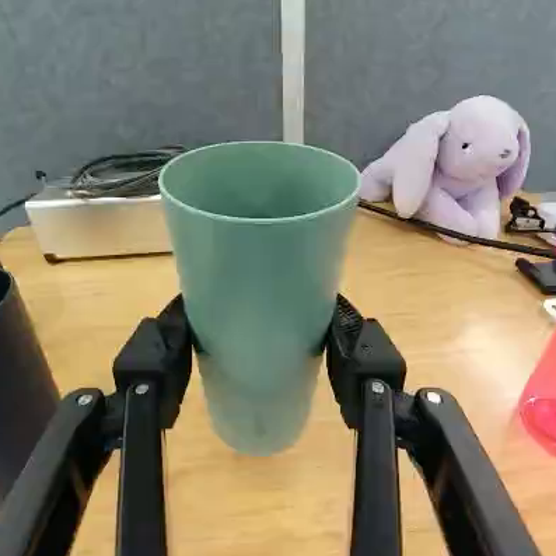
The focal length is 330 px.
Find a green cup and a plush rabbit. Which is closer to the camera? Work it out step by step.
Green cup: pixel (269, 292), depth: about 11.7 cm
Plush rabbit: pixel (460, 161), depth: about 47.2 cm
Depths: 11.7 < 47.2
Closer to the camera: green cup
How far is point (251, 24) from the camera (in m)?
0.567
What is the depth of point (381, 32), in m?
0.588
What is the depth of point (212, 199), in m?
0.166
